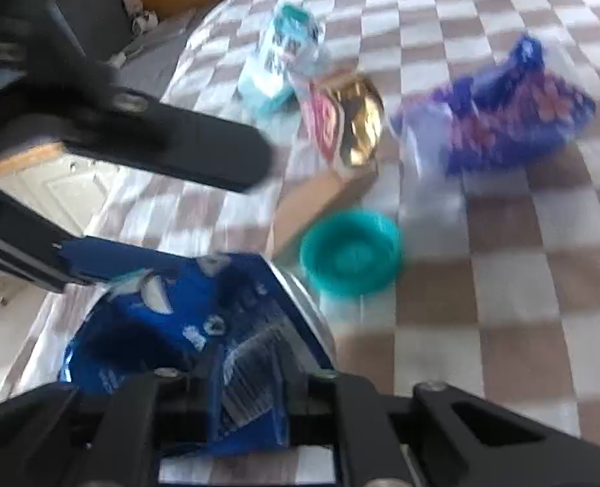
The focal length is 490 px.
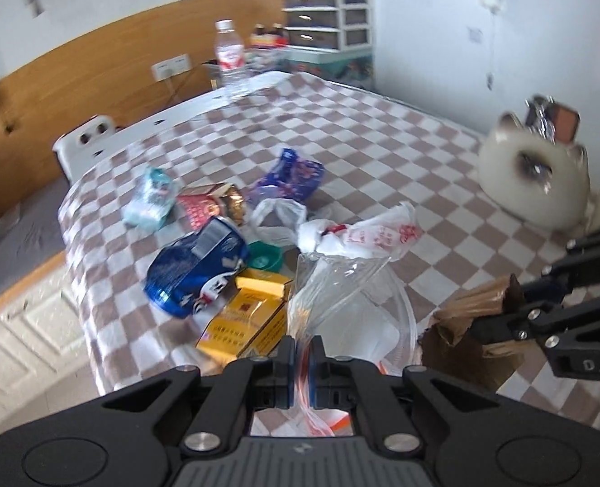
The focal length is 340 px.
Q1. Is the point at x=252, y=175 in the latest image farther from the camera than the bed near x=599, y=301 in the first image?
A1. yep

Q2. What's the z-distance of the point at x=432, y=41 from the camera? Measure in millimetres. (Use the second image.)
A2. 1016 mm

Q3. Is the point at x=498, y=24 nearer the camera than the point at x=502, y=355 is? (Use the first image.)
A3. nope

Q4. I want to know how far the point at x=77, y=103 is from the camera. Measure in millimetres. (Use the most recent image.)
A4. 1101 mm

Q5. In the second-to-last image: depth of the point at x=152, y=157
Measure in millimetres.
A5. 103 mm

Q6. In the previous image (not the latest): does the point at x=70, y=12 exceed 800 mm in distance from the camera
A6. yep

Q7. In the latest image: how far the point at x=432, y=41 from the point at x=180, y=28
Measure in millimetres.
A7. 1049 mm

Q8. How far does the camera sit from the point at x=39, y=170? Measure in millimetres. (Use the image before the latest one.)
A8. 1210 mm

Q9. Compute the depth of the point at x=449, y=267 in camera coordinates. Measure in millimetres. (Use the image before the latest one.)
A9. 227 mm

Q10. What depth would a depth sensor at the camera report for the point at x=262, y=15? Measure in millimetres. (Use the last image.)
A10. 1396 mm

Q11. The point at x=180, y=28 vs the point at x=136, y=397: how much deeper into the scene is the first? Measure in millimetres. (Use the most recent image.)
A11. 1134 mm

